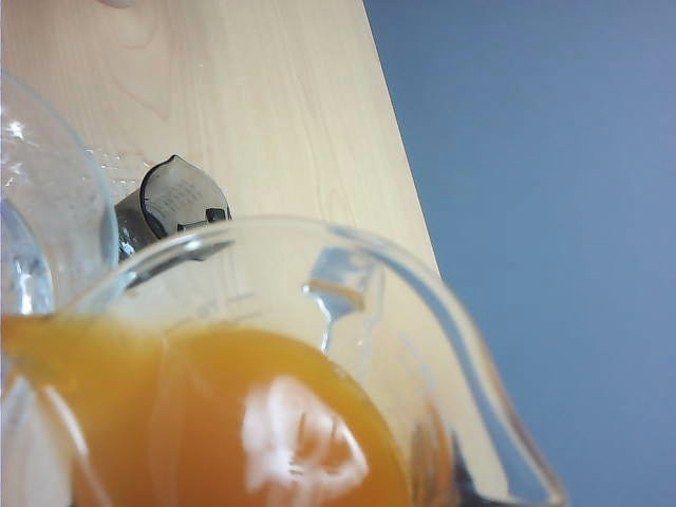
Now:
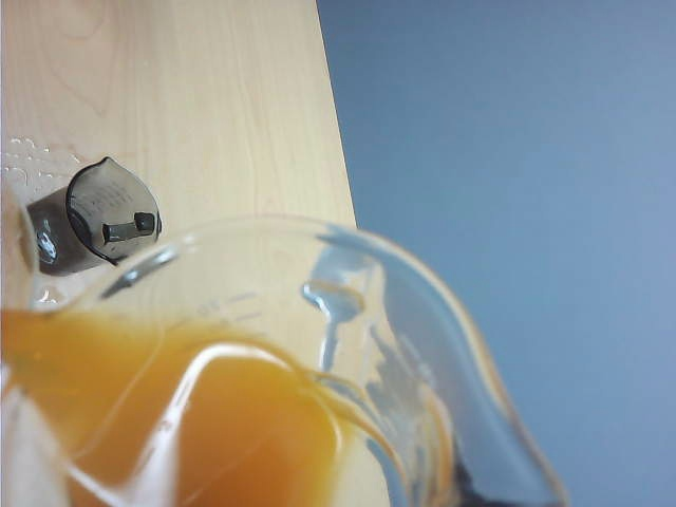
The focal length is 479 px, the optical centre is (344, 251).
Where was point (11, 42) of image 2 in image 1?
[74, 57]
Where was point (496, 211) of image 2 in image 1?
[574, 177]
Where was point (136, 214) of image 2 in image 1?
[207, 211]
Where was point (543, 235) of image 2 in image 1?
[630, 196]
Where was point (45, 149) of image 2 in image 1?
[117, 157]
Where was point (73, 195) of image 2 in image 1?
[146, 198]
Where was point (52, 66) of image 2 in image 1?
[114, 76]
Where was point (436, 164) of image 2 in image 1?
[502, 134]
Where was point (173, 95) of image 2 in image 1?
[230, 94]
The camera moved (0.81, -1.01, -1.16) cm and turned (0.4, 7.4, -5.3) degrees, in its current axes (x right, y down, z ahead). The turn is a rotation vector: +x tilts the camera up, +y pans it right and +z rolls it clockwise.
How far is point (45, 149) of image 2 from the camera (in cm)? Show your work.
In image 1: (117, 157)
Lens distortion: small
Without the rotation = (117, 157) rotated by (-0.4, -7.4, 5.3) degrees = (47, 129)
Shift in y = 129 - 149 = -20 px
Pixels from centre = 129 - 251 = -122 px
Depth = (focal length * move down - pixels from centre * move ahead) / shift = (479 * (-1.01) - (-122) * (-1.16)) / (-20) = (-483.79 - 141.52) / (-20) = -625.31 / (-20) = 31.3 cm
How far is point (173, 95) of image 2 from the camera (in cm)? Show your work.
In image 1: (230, 94)
Lens distortion: small
Without the rotation = (230, 94) rotated by (-0.4, -7.4, 5.3) degrees = (178, 79)
Shift in y = 79 - 95 = -16 px
Pixels from centre = 79 - 251 = -172 px
Depth = (focal length * move down - pixels from centre * move ahead) / shift = (479 * (-1.01) - (-172) * (-1.16)) / (-16) = (-483.79 - 199.52) / (-16) = -683.31 / (-16) = 42.7 cm
